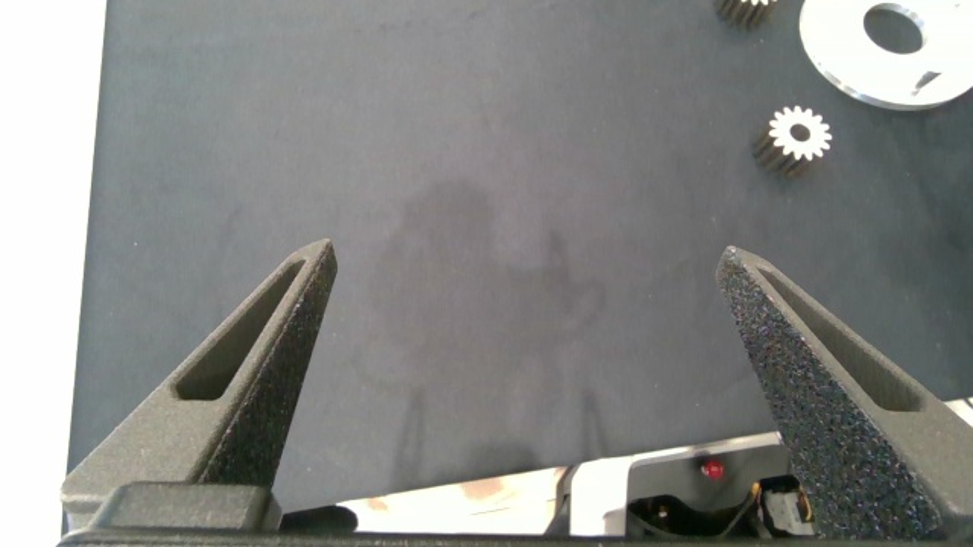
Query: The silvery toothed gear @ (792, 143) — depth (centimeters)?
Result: ~33.4 centimeters
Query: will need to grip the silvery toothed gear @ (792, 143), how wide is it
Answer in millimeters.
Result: ~36 millimeters
